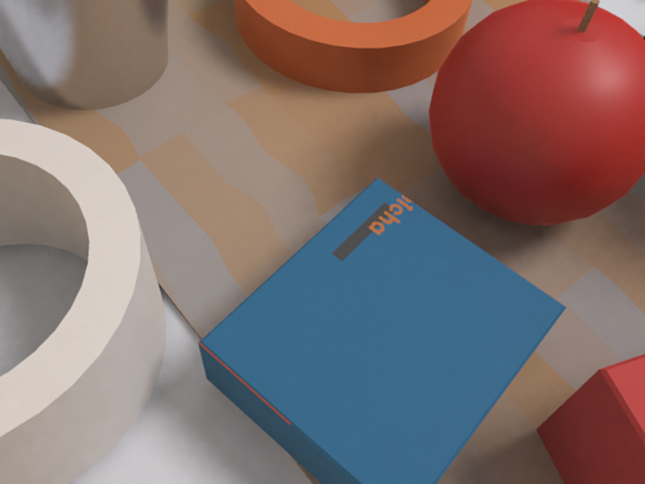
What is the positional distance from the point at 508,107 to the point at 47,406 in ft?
0.485

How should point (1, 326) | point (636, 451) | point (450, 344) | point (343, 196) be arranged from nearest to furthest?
1. point (636, 451)
2. point (450, 344)
3. point (1, 326)
4. point (343, 196)

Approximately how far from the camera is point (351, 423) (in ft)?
0.559

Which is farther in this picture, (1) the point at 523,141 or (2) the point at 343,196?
(2) the point at 343,196

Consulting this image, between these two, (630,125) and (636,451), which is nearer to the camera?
(636,451)

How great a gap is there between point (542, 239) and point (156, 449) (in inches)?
5.95

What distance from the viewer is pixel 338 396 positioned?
0.174 m

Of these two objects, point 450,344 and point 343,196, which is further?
point 343,196

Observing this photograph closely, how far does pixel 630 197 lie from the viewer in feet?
0.834

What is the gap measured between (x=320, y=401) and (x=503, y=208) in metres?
0.091

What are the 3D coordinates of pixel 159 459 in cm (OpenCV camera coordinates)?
(-4.8, 6.4, 19.2)

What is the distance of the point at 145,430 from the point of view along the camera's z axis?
196 mm

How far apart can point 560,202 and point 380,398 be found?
86mm

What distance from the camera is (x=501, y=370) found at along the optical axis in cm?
18.1

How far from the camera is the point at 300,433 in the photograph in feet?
0.554

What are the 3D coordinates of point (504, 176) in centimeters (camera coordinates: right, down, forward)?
(5.6, -2.0, 20.3)

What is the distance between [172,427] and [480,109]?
13.4 cm

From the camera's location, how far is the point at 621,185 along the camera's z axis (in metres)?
0.204

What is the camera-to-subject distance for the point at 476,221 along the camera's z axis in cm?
24.4

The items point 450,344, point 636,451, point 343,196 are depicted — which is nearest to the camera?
point 636,451

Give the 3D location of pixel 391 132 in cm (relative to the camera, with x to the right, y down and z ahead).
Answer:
(2.8, -4.4, 26.6)

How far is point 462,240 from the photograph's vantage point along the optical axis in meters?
0.204

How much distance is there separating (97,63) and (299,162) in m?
0.083
